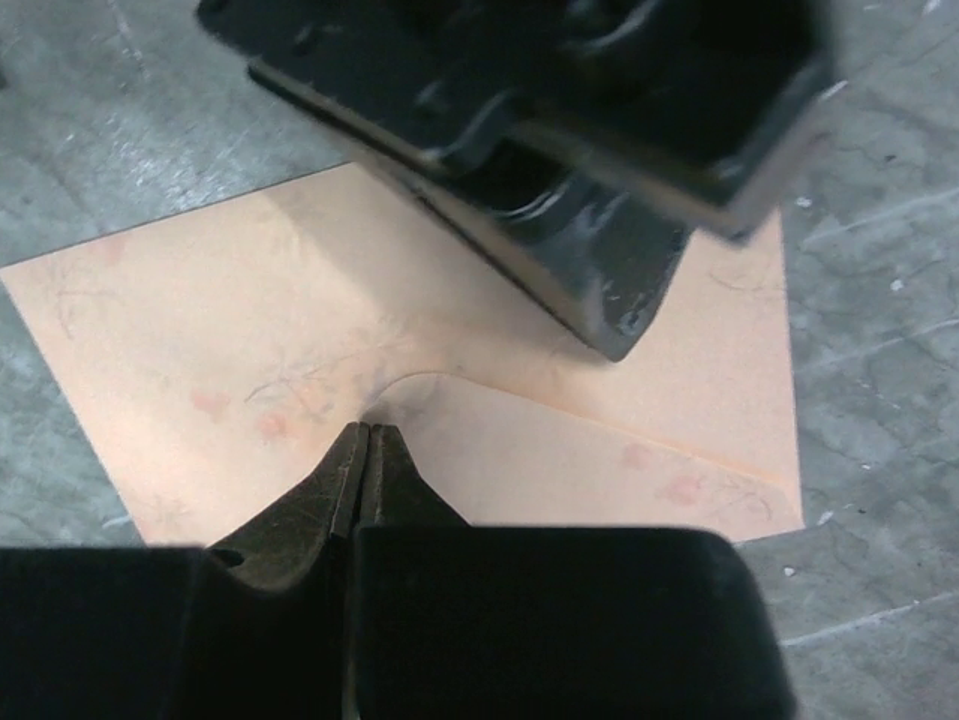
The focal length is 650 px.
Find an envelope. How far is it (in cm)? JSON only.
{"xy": [286, 314], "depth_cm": 14.3}
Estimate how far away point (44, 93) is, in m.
0.128
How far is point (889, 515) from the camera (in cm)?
15.8
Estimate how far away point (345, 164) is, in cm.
13.1
